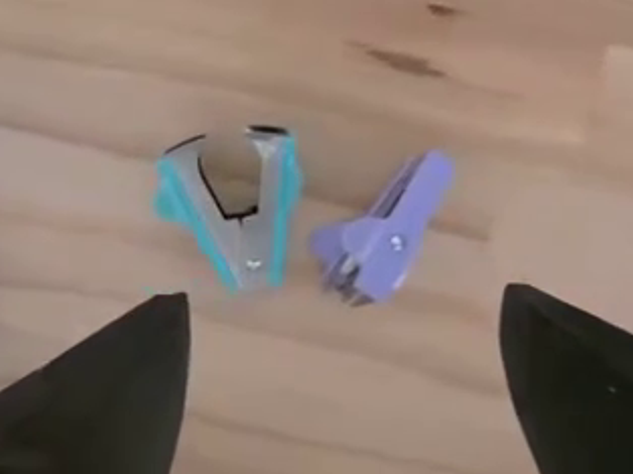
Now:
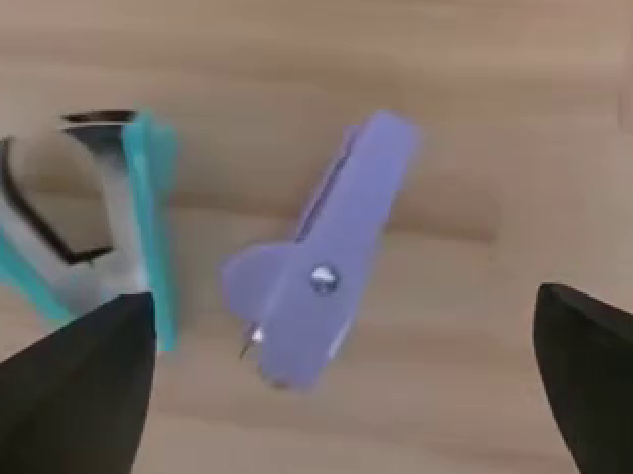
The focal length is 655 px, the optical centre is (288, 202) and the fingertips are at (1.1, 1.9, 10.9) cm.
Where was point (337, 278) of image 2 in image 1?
[404, 243]
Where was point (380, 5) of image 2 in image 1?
[437, 84]
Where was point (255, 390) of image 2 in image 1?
[333, 314]
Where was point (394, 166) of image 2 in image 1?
[441, 183]
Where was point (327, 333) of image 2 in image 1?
[395, 275]
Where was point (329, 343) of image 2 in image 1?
[395, 281]
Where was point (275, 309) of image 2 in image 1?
[368, 256]
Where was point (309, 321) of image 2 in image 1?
[386, 266]
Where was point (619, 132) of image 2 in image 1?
[573, 182]
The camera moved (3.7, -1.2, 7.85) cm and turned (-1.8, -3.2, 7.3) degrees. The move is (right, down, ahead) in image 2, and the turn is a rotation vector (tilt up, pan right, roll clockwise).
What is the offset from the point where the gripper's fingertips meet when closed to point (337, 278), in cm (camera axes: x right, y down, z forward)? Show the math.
Same point in image 1: (404, 243)
Lens distortion: small
Corrected for the turn = (404, 243) rotated by (1.8, 3.2, -7.3) degrees = (445, 205)
Disparity in x = 445 - 337 = 108 px
Pixels from centre = 445 - 288 = 157 px
Depth = (focal length * move right - pixels from centre * move ahead) / disparity = (655 * 3.7 - 157 * 7.85) / 108 = (2423.5 - 1232.45) / 108 = 1191.05 / 108 = 11.0 cm
Right of the camera = (x - centre x) * depth / focal length = (337 - 288) * 11.0 / 655 = 0.8 cm
Down from the camera = (y - centre y) * depth / focal length = (278 - 202) * 11.0 / 655 = 1.3 cm
From the fingertips = (right, down, depth) - fingertips = (0.8, 1.3, 11.0) - (1.1, 1.9, 10.9) = (-0.3, -0.6, 0.1) cm
Is that point where the fingertips would close? yes
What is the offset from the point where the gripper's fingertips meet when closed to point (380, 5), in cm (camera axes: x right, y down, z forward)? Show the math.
Same point in image 1: (437, 84)
Lens distortion: small
Corrected for the turn = (437, 84) rotated by (1.8, 3.2, -7.3) degrees = (459, 40)
Disparity in x = 459 - 380 = 79 px
Pixels from centre = 459 - 288 = 171 px
Depth = (focal length * move right - pixels from centre * move ahead) / disparity = (655 * 3.7 - 171 * 7.85) / 79 = (2423.5 - 1342.35) / 79 = 1081.15 / 79 = 13.7 cm
Right of the camera = (x - centre x) * depth / focal length = (380 - 288) * 13.7 / 655 = 1.9 cm
Down from the camera = (y - centre y) * depth / focal length = (5 - 202) * 13.7 / 655 = -4.1 cm
From the fingertips = (right, down, depth) - fingertips = (1.9, -4.1, 13.7) - (1.1, 1.9, 10.9) = (0.8, -6.0, 2.8) cm
Is that point where the fingertips would close? no
